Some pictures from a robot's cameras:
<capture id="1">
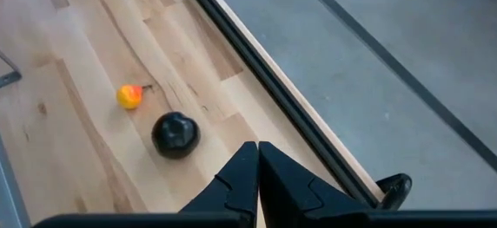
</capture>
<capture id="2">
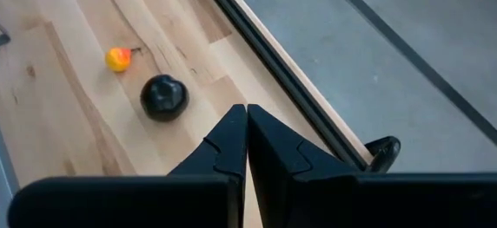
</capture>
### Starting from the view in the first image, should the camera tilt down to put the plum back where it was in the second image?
Yes.

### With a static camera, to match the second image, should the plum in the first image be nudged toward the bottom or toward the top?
Toward the top.

